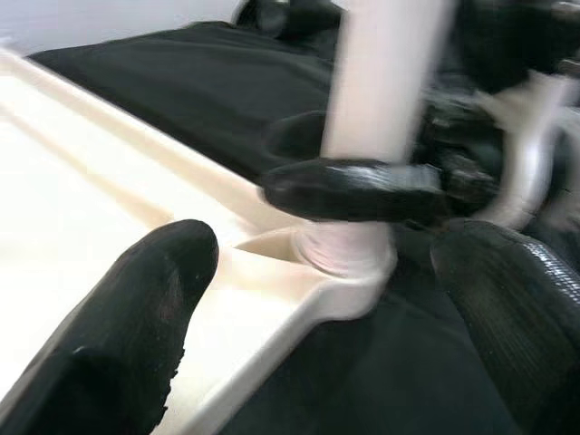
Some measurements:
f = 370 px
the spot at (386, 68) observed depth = 13.2 centimeters
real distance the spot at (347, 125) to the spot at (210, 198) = 9.6 centimeters
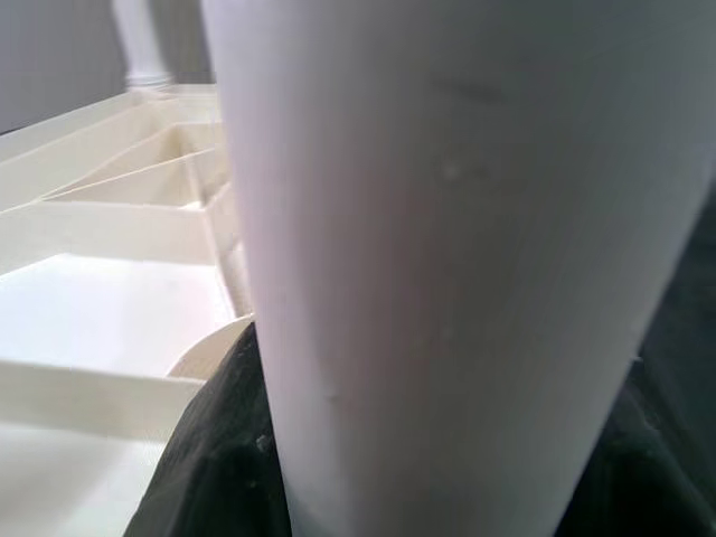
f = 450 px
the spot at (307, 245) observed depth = 5.5 centimeters
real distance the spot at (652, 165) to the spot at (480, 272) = 2.2 centimeters
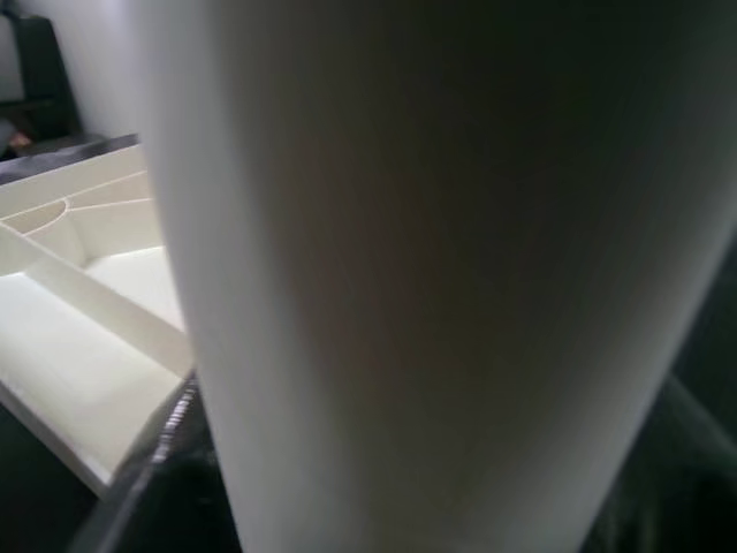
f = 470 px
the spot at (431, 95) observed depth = 4.4 centimeters
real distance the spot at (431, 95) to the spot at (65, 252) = 24.2 centimeters
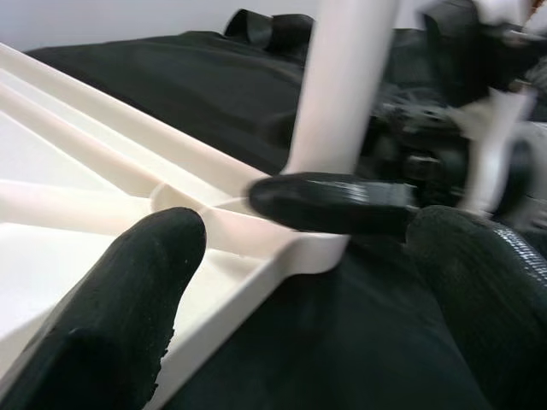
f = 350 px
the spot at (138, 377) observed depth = 6.3 centimeters
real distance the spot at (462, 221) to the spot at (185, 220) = 6.8 centimeters
